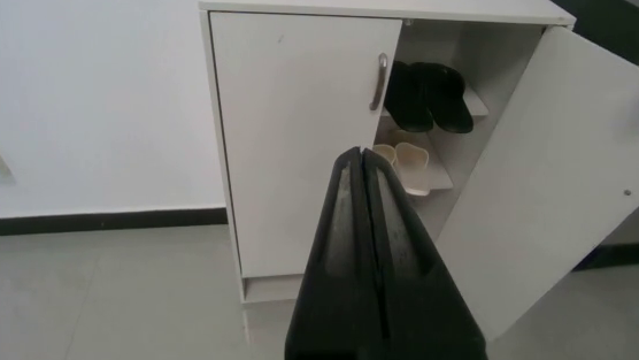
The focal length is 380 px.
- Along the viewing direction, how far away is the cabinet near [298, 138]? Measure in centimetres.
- roughly 62.6 cm
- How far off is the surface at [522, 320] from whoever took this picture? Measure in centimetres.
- roughly 106.0 cm
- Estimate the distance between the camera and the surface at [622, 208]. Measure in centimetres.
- roughly 58.0 cm
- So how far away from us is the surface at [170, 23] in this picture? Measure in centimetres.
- roughly 75.2 cm
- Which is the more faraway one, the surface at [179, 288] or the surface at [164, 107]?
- the surface at [179, 288]
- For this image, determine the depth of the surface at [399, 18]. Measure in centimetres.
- roughly 50.3 cm
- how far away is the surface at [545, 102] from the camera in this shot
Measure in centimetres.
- roughly 61.2 cm
